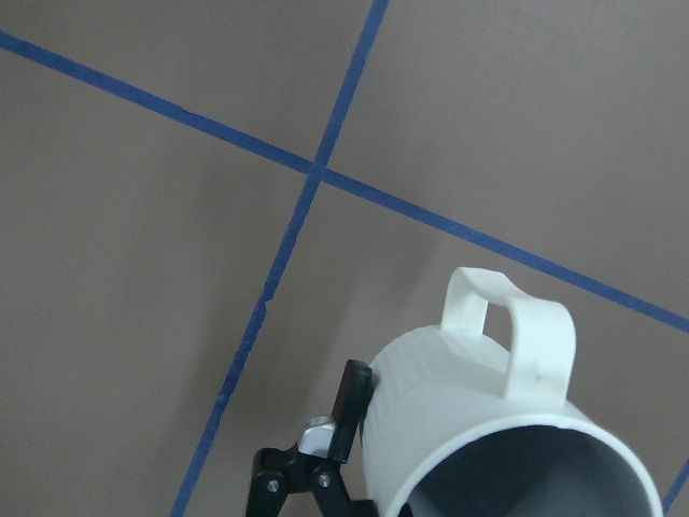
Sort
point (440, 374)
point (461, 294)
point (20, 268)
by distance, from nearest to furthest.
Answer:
point (440, 374), point (461, 294), point (20, 268)

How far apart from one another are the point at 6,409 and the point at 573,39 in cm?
48.5

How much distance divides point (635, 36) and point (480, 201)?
0.158 metres

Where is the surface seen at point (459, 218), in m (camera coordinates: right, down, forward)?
(0.084, -0.032, 0.367)

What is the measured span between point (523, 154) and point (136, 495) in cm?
39.0

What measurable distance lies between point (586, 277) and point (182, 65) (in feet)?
1.082

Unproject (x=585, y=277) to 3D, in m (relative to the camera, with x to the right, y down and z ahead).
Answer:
(0.185, 0.012, 0.386)

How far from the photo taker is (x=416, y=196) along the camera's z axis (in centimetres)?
36.1

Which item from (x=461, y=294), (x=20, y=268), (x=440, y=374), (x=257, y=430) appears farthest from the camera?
(x=257, y=430)

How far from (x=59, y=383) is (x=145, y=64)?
234mm

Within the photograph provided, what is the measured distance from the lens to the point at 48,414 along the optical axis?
0.367 meters

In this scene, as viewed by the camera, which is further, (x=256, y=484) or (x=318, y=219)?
(x=318, y=219)

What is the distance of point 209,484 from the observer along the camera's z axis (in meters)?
0.390

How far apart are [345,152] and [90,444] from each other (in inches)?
11.30

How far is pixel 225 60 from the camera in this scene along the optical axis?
33.1cm

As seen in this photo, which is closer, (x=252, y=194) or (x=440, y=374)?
(x=440, y=374)

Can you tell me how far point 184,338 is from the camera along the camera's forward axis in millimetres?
366

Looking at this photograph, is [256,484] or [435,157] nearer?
[256,484]

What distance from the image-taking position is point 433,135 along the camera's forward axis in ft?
1.160

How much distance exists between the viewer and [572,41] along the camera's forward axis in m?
0.350

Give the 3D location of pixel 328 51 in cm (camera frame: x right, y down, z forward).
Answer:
(-1.1, -14.1, 33.6)

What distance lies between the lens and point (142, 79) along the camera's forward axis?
329 mm

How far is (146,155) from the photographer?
13.32 inches
